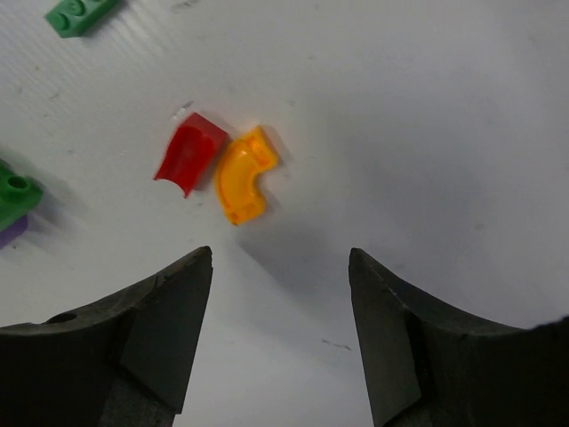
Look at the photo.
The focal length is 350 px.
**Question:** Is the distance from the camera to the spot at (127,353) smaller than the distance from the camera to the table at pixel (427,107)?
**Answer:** yes

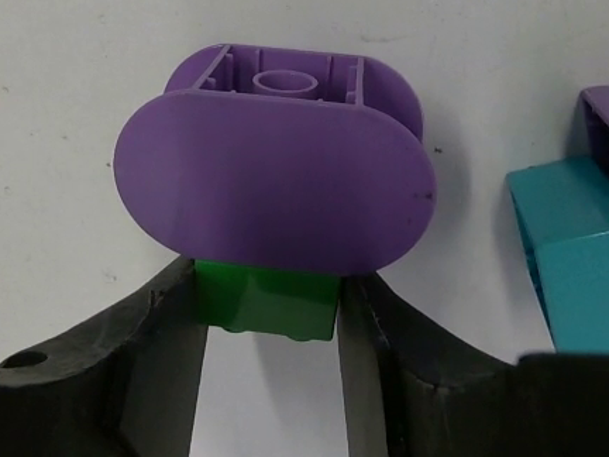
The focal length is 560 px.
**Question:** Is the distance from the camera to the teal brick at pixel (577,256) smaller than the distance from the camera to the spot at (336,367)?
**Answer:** yes

